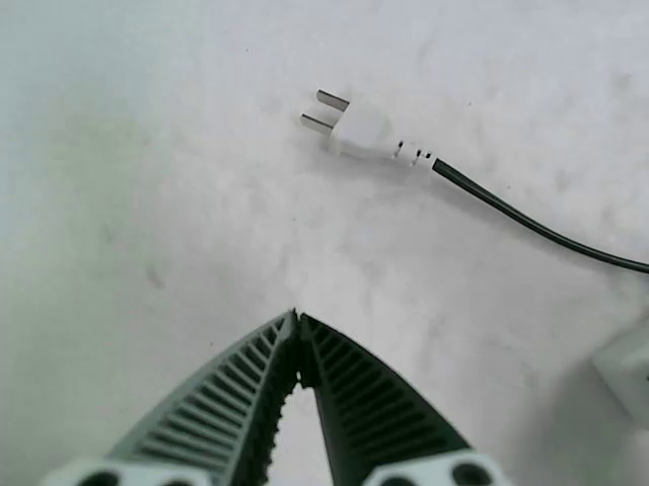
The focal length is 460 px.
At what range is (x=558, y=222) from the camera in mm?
152

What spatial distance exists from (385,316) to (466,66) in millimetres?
90

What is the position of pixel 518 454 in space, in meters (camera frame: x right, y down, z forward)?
(0.065, 0.069, 0.148)

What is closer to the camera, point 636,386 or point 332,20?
point 636,386

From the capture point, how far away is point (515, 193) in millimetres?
154

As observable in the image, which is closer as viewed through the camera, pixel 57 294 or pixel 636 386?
pixel 636 386

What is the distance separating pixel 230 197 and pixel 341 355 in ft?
0.252

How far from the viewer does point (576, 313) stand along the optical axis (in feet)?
0.489

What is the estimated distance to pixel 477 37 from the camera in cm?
15.9

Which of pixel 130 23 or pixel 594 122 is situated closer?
pixel 594 122

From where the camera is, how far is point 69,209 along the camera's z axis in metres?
0.169

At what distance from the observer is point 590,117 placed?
0.502ft

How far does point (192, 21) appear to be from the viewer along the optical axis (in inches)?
6.71

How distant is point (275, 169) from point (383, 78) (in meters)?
0.049

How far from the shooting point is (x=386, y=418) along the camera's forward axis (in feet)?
0.299

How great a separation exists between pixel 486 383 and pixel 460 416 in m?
0.014

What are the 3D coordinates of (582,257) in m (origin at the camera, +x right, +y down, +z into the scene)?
(0.087, 0.007, 0.150)

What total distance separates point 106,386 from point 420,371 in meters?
0.108

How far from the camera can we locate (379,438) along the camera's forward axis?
86 millimetres

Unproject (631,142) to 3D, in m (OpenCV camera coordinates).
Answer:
(0.104, -0.031, 0.151)

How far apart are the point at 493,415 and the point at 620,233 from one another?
0.235 ft
